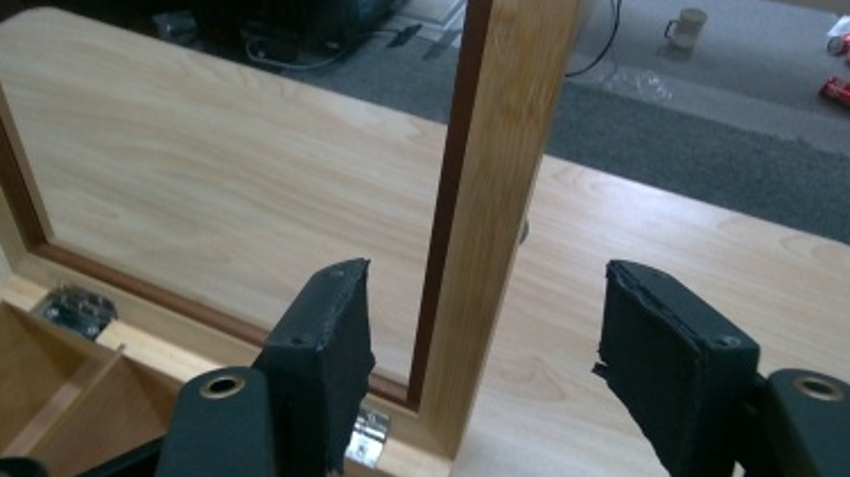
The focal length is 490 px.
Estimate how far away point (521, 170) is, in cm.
12.1
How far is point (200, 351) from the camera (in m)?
0.206
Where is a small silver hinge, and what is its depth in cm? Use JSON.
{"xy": [369, 437], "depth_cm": 19.0}
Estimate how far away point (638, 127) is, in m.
1.418
